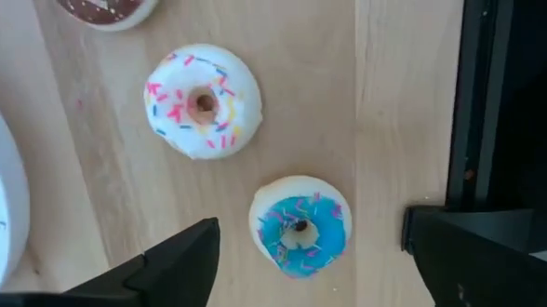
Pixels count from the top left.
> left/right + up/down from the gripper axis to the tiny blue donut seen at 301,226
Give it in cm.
0.2 centimeters left, then 2.1 centimeters down.
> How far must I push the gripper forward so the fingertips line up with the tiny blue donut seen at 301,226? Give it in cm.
3.4 centimeters.
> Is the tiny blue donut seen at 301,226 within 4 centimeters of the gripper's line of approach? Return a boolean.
True
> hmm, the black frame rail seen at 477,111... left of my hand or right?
Right.
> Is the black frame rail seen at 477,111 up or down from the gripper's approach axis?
Up.
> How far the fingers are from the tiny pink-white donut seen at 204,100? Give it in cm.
7.2 centimeters.
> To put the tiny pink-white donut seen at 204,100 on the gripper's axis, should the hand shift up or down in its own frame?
Up.
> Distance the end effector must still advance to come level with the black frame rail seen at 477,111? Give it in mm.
42 millimeters.
